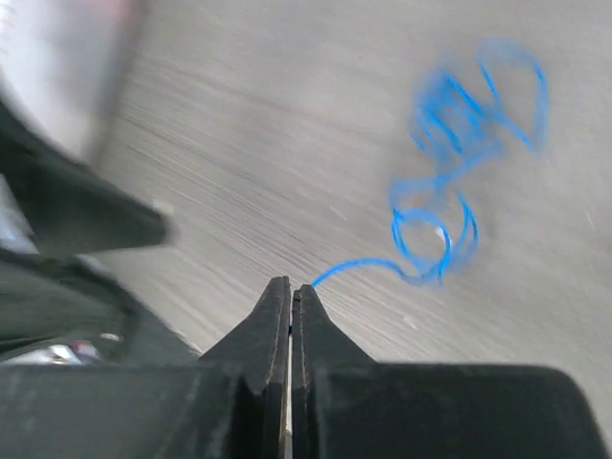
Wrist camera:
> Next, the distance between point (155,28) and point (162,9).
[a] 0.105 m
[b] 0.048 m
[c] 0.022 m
c
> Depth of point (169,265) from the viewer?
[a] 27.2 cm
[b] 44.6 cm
b
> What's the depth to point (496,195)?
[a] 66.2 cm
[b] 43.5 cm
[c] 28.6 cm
c
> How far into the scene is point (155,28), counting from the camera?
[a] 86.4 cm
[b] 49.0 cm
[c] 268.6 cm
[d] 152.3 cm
b
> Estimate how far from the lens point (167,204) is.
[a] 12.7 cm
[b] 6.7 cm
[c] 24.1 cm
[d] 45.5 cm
d
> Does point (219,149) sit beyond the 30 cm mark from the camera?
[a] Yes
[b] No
a
